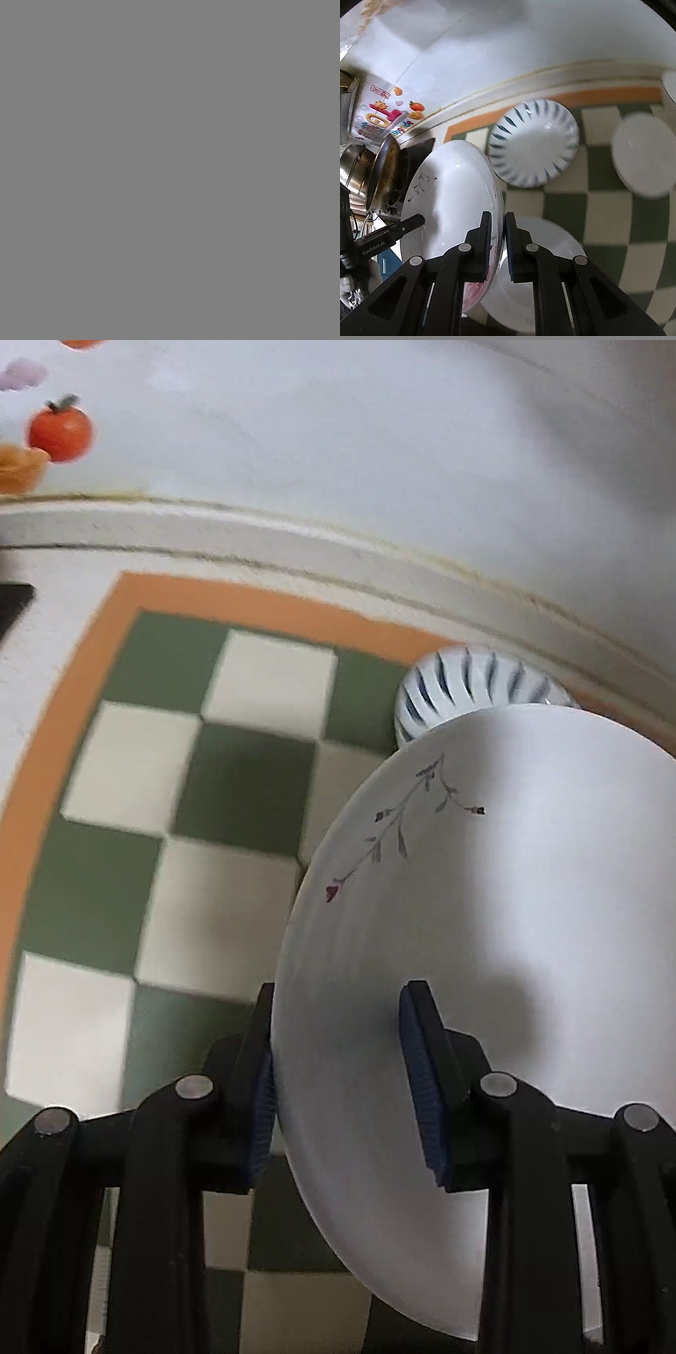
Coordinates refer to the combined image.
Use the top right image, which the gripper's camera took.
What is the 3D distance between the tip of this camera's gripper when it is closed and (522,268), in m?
0.065

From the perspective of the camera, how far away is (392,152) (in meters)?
0.398

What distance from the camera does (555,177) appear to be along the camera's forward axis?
25.3 cm

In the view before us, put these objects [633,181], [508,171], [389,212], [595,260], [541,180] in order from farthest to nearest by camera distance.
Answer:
[389,212] > [508,171] > [541,180] > [595,260] > [633,181]

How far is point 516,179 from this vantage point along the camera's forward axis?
27.9 centimetres

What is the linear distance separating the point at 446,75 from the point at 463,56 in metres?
0.081

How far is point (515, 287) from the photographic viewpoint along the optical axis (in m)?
0.207

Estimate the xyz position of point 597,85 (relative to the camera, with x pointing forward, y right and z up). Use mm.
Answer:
(256, 184, 168)

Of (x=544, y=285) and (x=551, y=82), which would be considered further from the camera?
(x=551, y=82)

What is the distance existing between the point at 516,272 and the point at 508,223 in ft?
0.135

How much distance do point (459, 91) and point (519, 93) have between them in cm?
16.4

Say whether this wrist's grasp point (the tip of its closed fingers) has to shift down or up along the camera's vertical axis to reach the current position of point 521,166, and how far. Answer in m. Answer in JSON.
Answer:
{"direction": "up", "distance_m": 0.045}

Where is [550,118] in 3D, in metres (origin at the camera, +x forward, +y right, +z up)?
(0.288, 0.083, 0.094)

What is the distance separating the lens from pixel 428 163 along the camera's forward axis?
8.12 inches

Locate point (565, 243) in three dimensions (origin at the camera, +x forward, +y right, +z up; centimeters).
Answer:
(18.1, 7.6, -9.7)

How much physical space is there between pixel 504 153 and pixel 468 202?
0.171 m

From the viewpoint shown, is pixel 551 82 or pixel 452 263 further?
pixel 551 82

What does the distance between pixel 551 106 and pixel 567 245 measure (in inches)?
9.37

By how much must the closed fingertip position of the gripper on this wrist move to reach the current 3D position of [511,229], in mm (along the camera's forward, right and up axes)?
(-34, 10, 5)

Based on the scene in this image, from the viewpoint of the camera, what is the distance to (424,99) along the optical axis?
16.34 inches

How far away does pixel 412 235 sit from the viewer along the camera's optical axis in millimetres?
197

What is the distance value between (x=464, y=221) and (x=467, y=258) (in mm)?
104

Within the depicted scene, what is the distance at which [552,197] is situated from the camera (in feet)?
0.816

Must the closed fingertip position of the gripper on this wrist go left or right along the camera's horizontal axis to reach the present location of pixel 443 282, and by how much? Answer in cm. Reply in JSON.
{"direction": "left", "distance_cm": 1.7}

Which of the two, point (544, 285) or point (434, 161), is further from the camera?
point (434, 161)

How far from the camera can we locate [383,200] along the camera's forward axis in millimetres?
387

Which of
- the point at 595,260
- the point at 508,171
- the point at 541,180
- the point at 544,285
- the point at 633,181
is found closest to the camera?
the point at 544,285
